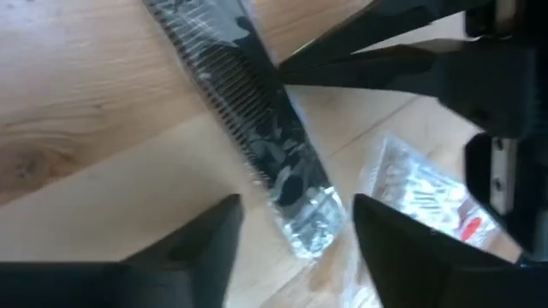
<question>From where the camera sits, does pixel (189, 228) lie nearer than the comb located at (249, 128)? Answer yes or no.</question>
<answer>Yes</answer>
